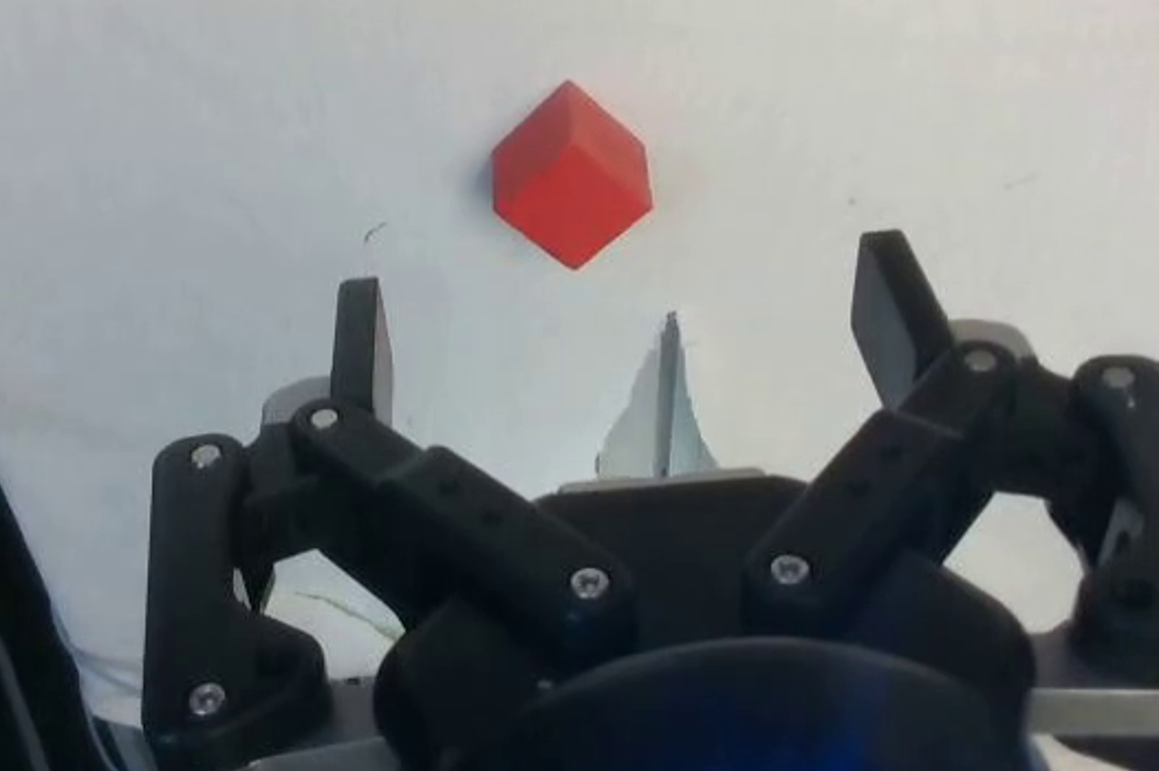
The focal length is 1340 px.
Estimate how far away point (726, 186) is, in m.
0.62
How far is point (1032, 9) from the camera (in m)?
0.56
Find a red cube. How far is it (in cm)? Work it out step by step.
Location: (569, 168)
Edges: (518, 229), (626, 128)
Apparent size = √((626 - 518)² + (229 - 128)²) = 148 px
Real size ≈ 6.7 cm
Depth = focal length × real size / apparent size = 1340 × 6.7 / 148 = 60.7 cm
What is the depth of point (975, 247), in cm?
64.4
